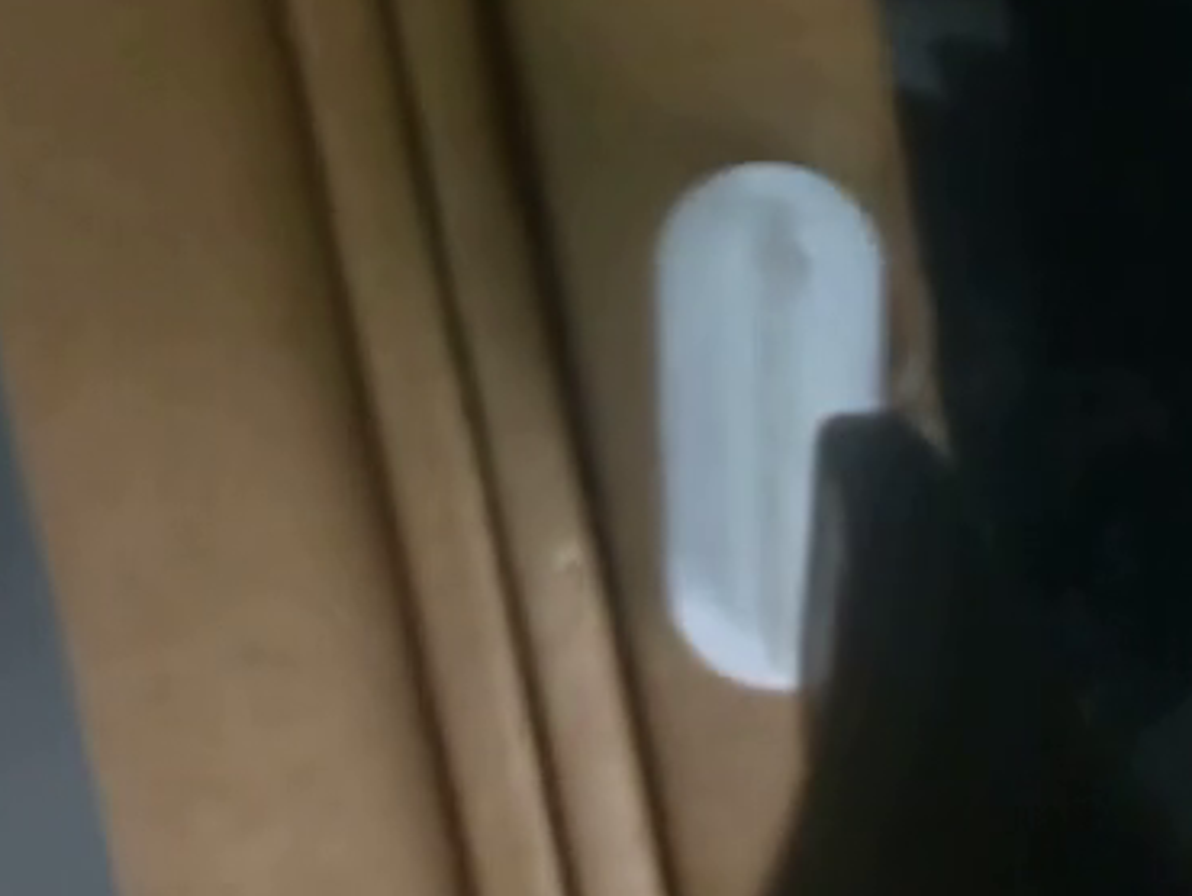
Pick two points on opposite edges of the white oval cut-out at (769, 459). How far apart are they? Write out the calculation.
Real span: about 4.1 cm
Opposite edges: (769, 162), (769, 691)
Apparent span = 691 - 162 = 529 px
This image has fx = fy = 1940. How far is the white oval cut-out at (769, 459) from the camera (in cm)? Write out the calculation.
Depth = focal length * real span / apparent span = 1940 * 4.1 / 529 = 15.0 cm
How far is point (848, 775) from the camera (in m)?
0.076
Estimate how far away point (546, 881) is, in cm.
15.2
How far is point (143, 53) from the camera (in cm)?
14.4
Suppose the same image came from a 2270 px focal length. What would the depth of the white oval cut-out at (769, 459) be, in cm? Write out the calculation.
Depth = focal length * real span / apparent span = 2270 * 4.1 / 529 = 17.6 cm
